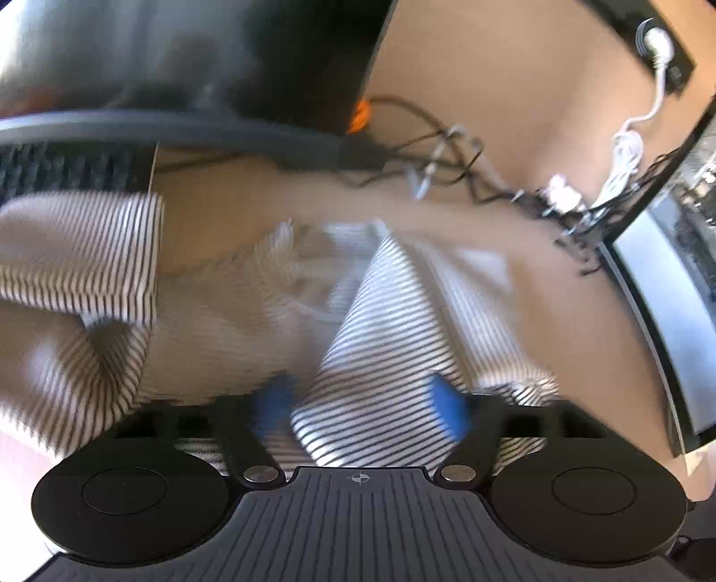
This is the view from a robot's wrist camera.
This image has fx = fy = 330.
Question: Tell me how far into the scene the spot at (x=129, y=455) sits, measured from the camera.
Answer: That's 6 centimetres.

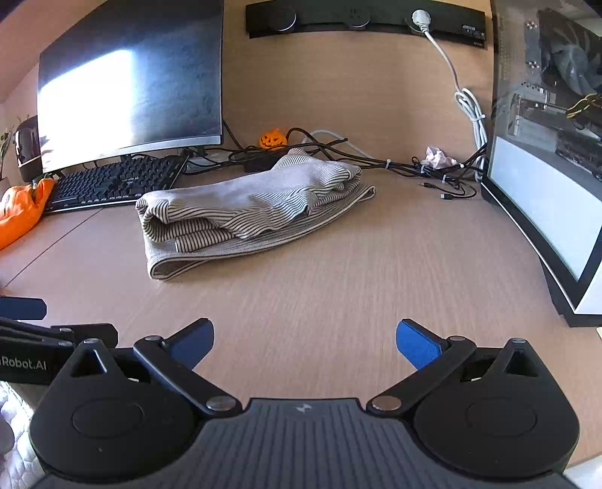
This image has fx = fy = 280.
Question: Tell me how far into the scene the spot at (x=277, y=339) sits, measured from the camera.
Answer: That's 21 centimetres.

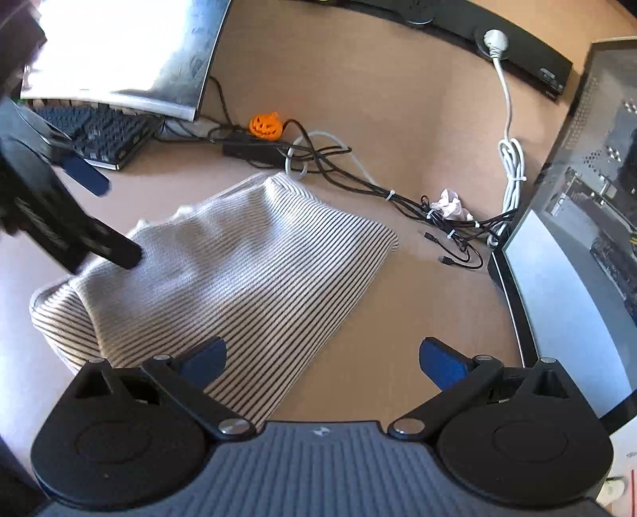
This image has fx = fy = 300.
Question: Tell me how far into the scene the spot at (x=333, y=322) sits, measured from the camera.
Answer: That's 23 centimetres.

